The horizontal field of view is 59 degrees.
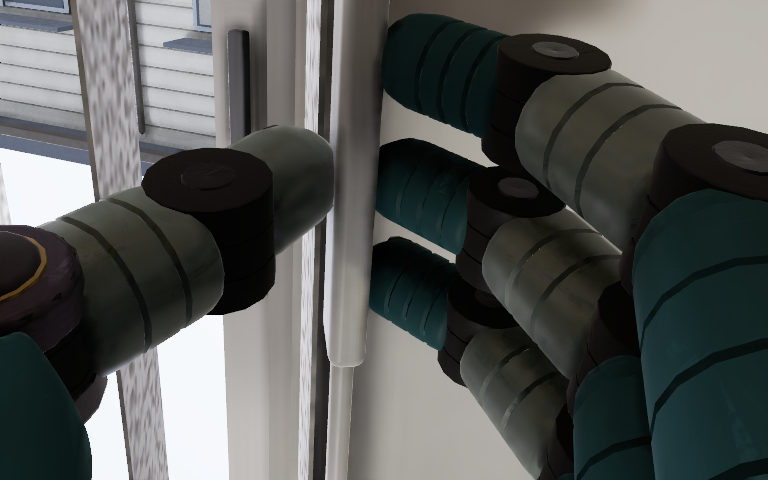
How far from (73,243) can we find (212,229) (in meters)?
0.030

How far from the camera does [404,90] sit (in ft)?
0.560

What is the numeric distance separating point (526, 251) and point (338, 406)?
4.03 inches

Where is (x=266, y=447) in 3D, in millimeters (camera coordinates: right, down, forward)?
(-84, 149, 486)

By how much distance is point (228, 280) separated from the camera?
0.164 m

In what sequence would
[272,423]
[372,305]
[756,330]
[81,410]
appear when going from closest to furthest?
[756,330] < [81,410] < [372,305] < [272,423]

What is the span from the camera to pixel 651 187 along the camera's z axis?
0.389 ft

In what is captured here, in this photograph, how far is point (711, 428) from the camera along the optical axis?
0.239ft

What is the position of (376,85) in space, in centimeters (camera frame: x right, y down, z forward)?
(-0.2, -4.0, 17.4)

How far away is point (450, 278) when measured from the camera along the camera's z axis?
0.204 meters

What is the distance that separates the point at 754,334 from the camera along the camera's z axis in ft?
0.256

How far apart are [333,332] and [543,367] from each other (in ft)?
0.215

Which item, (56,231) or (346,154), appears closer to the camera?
(56,231)

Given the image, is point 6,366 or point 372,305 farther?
point 372,305

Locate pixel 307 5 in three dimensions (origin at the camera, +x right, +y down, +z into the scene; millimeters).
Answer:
(-32, -98, 283)

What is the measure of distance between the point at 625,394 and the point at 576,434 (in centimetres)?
1.3

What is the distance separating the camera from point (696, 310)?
8.7 centimetres

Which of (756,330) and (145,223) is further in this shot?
(145,223)

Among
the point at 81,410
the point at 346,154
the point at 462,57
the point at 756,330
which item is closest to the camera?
the point at 756,330

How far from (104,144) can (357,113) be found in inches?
5.65

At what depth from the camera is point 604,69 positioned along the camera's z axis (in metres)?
0.147

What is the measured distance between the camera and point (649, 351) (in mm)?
93

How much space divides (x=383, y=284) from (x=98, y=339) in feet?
0.306
